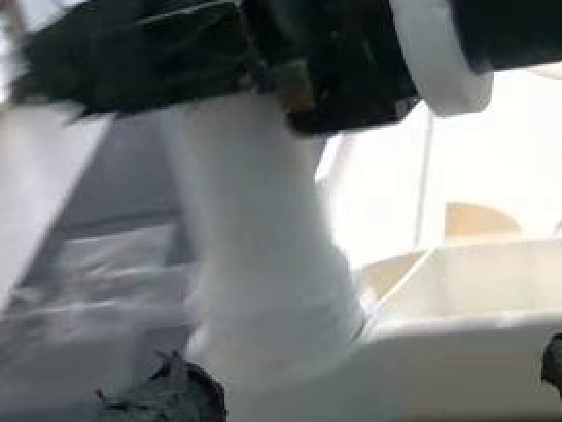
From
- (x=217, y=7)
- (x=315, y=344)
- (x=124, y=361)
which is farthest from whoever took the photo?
(x=124, y=361)

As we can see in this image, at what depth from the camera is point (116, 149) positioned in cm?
55.6

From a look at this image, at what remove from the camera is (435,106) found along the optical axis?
0.659ft

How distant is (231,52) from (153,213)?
0.26 meters

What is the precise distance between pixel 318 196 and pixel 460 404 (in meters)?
0.07

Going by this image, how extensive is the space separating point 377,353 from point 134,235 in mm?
199

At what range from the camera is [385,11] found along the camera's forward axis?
7.32 inches

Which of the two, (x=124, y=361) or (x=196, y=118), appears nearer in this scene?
(x=196, y=118)

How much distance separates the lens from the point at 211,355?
0.845 feet

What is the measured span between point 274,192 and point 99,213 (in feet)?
0.81

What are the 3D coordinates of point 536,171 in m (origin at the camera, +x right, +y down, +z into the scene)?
(0.119, -0.018, 0.387)

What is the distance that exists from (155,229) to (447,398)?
21.3 centimetres

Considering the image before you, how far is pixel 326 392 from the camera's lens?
244 millimetres

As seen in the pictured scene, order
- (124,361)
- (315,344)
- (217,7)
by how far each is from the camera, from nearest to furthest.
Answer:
(217,7), (315,344), (124,361)

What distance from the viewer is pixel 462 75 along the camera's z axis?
0.623 ft

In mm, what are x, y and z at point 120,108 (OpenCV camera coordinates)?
(-39, -25, 213)

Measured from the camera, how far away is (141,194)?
0.47m

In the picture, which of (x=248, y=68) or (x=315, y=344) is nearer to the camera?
(x=248, y=68)

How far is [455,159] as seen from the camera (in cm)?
40.0

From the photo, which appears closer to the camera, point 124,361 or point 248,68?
point 248,68

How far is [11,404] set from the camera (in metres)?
0.30

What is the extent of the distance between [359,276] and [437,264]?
0.093 ft

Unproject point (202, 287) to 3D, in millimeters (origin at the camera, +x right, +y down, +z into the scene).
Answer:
(-24, 24, 261)
